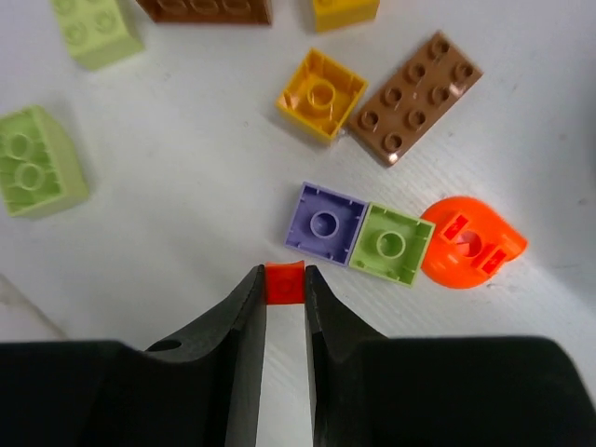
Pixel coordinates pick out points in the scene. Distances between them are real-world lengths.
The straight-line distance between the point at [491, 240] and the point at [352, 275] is 7 centimetres.
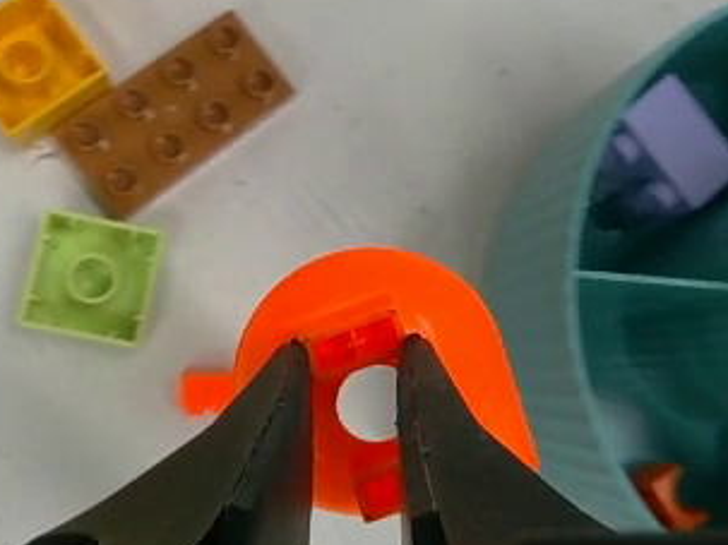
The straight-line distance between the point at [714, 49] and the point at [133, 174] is 16 centimetres.
